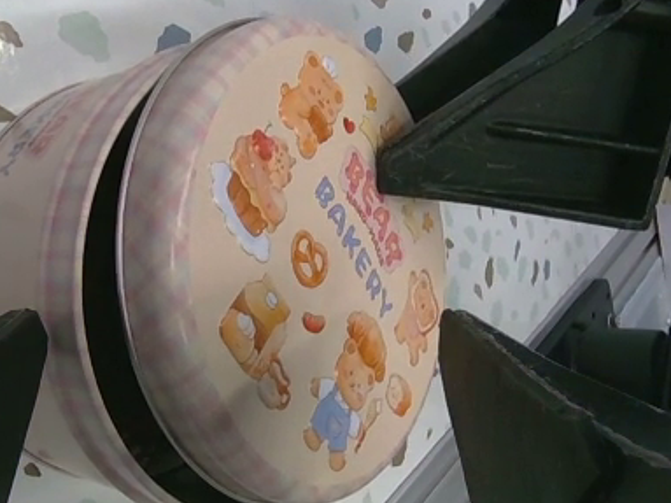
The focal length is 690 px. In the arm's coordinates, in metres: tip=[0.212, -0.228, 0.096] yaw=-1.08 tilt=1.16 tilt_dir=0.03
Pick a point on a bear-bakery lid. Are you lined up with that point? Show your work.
Bear-bakery lid: pixel (282, 284)
Where the gripper would land, going straight down: (237, 323)
Error right in the picture ≈ 0.017 m
Error up in the picture ≈ 0.009 m
Picture right, in the arm's axes = (cos(yaw), sin(yaw)) = (cos(-1.08), sin(-1.08)) = (0.471, -0.882)
Picture up, in the arm's axes = (-sin(yaw), cos(yaw)) = (0.882, 0.471)
Move = error right × picture right + error up × picture up = 0.017 × (0.471, -0.882) + 0.009 × (0.882, 0.471) = (0.016, -0.011) m
Goal = tip + move = (0.212, -0.228) + (0.016, -0.011) = (0.228, -0.239) m
Distance to move = √(0.016² + (-0.011)²) = 0.019 m
Lined up (within 0.02 m)? 0.019 < 0.02, so yes
